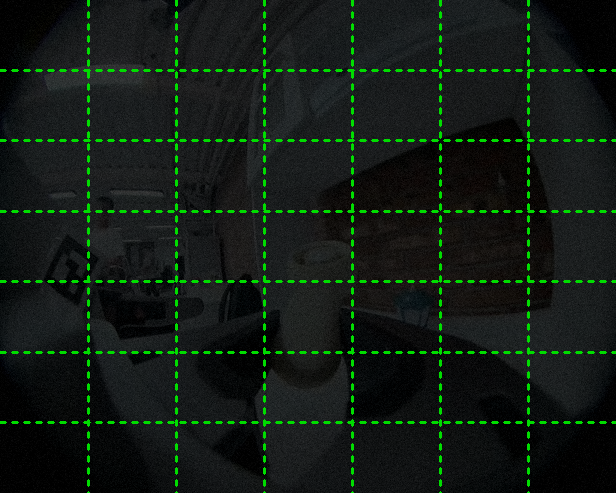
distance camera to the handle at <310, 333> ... 8.3 cm.
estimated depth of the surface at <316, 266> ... 11.7 cm.
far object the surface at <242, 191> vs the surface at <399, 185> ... The surface at <242, 191>.
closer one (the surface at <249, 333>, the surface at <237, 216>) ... The surface at <249, 333>.
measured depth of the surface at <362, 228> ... 50.2 cm.
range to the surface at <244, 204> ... 143.1 cm.
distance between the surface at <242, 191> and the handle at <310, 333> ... 173.9 cm.
